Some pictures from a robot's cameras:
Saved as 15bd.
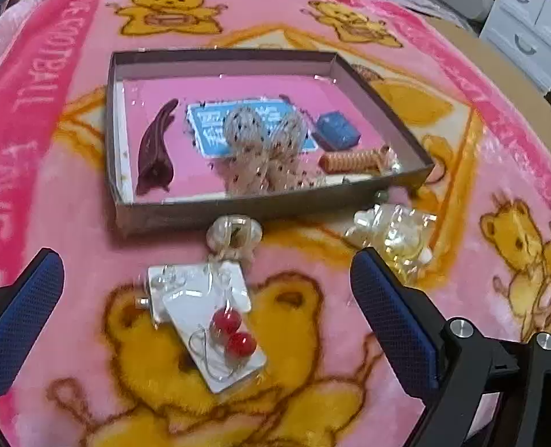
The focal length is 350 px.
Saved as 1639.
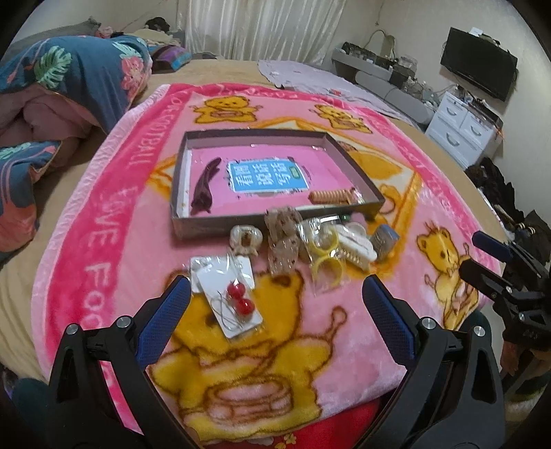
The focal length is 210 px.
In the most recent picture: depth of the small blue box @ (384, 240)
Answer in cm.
It's 25.2 centimetres away.
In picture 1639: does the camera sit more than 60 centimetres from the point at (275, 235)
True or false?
false
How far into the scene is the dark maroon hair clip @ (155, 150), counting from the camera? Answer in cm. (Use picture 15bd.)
26.6 centimetres from the camera.
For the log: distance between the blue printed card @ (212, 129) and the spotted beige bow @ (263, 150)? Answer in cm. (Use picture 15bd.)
Close to 6.9 centimetres.
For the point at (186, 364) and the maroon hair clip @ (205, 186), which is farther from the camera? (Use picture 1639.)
The farther one is the maroon hair clip @ (205, 186).
